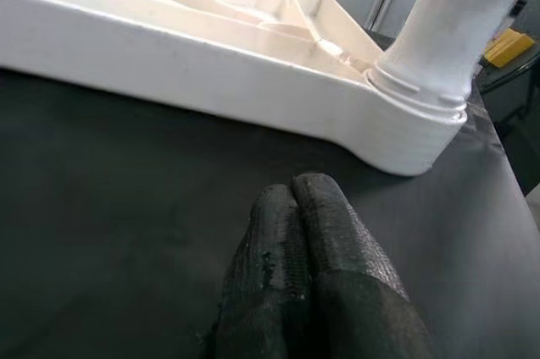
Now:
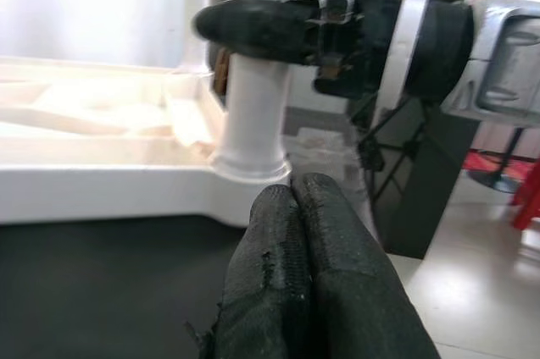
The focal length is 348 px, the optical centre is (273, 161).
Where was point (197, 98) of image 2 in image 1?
[313, 17]
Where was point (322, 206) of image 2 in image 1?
on the gripper
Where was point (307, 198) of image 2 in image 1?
on the gripper
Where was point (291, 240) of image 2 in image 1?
on the gripper
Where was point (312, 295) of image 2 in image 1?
on the gripper
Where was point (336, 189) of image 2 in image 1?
on the gripper
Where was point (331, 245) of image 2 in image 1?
on the gripper
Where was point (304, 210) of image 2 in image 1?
on the gripper
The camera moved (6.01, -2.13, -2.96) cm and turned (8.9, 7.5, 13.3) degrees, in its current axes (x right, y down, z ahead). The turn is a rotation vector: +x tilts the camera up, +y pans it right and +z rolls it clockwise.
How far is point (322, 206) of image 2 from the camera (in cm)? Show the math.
Match in image 1: it moves with the camera, so can't triangulate
Depth by eye ≈ 7.5 cm
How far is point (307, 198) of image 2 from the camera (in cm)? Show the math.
Match in image 1: it moves with the camera, so can't triangulate
Depth by eye ≈ 8.0 cm
